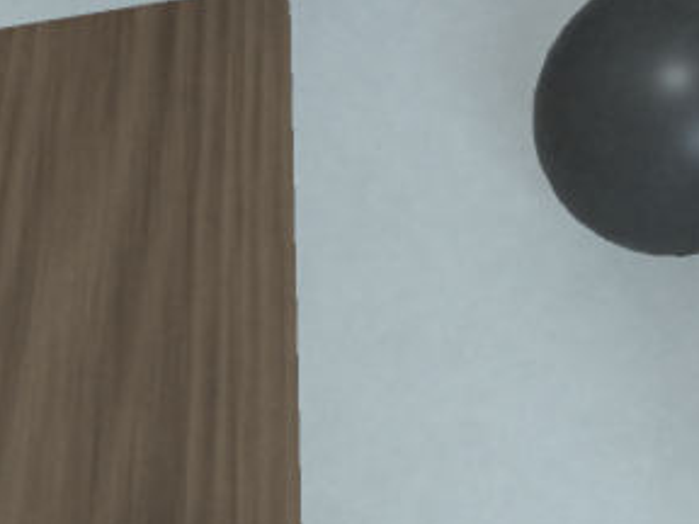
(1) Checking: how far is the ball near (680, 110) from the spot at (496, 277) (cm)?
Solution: ~7.3 centimeters
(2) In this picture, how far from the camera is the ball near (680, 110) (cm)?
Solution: ~20.6 centimeters
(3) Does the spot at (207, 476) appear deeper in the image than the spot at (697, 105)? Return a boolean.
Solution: True
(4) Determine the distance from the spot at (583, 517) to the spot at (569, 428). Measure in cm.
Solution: ~2.2 centimeters
